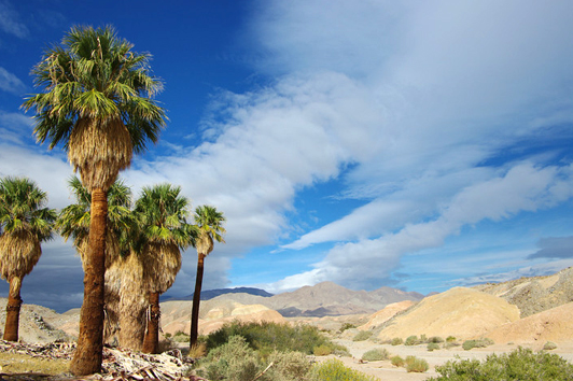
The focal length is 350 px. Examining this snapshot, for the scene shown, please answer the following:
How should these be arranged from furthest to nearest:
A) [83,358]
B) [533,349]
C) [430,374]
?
[533,349] → [430,374] → [83,358]

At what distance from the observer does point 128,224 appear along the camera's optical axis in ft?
65.9

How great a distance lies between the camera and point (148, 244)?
21.0 metres

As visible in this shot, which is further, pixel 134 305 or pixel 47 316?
pixel 47 316

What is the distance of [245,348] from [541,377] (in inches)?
473

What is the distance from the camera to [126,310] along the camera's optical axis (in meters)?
20.4

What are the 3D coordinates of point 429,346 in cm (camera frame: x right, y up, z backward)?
(1204, -1321, -3005)

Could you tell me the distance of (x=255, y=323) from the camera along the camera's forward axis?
30.9m

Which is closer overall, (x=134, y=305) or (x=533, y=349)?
(x=134, y=305)

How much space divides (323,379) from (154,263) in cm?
1349

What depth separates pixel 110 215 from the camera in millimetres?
19170

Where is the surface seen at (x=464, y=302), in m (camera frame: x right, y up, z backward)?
(20.21, -12.83, -40.57)

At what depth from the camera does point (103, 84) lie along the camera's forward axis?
12788 mm

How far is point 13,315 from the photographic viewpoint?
1976cm

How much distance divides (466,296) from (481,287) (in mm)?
20926

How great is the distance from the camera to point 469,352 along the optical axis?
25.8 m

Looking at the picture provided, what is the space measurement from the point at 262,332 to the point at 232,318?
5145cm

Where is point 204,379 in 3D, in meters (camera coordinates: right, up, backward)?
(-2.12, -4.85, -8.87)

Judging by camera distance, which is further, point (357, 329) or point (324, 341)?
point (357, 329)

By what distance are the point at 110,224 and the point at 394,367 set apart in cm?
1800

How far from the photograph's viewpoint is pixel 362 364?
21.9 meters

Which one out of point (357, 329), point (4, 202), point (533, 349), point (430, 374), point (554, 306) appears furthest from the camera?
point (357, 329)

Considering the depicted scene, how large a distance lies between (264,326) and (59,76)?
78.0ft
